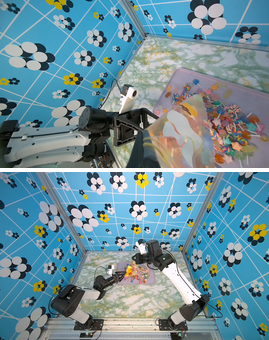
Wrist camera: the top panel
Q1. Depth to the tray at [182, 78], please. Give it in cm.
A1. around 46.4cm

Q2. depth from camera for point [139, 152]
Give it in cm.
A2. around 6.5cm

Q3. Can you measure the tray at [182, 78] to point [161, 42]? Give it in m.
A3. around 0.300m

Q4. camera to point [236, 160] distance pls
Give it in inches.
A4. around 11.0in

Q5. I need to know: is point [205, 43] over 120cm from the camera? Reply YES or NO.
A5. NO

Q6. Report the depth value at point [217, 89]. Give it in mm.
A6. around 374mm

